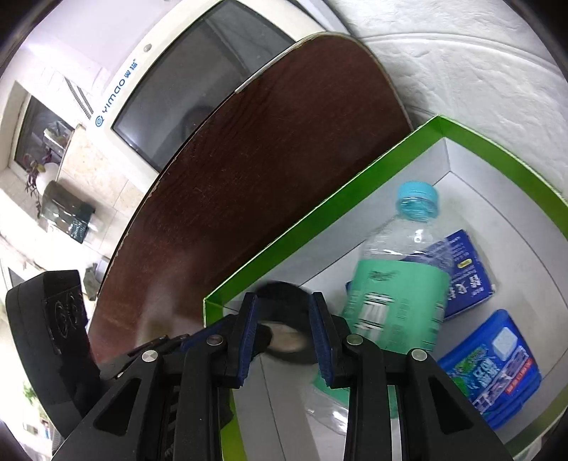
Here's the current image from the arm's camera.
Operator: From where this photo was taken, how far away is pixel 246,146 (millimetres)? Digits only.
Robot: 130
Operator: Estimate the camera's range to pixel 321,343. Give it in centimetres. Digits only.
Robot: 7.9
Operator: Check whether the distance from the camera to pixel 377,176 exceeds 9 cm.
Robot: Yes
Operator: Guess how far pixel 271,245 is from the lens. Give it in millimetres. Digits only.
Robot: 177
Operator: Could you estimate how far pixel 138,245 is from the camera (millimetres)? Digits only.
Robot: 161
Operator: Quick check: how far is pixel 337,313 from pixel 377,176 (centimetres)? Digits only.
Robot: 12.0
